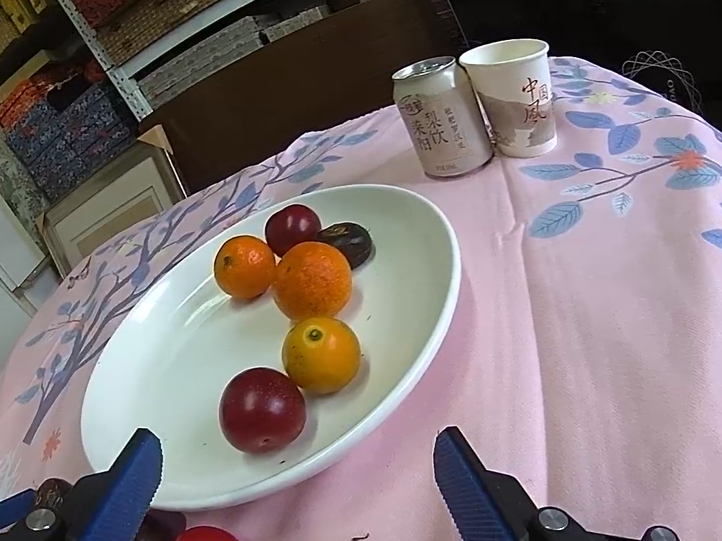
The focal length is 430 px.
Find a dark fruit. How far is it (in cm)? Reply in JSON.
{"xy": [260, 400], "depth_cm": 17.8}
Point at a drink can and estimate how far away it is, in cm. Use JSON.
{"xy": [432, 93], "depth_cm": 26.9}
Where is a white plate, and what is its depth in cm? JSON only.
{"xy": [160, 376], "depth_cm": 29.2}
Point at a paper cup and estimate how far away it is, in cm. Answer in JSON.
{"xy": [509, 74], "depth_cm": 23.3}
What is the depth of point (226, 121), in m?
1.075
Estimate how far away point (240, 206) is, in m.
0.470
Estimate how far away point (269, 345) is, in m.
0.260
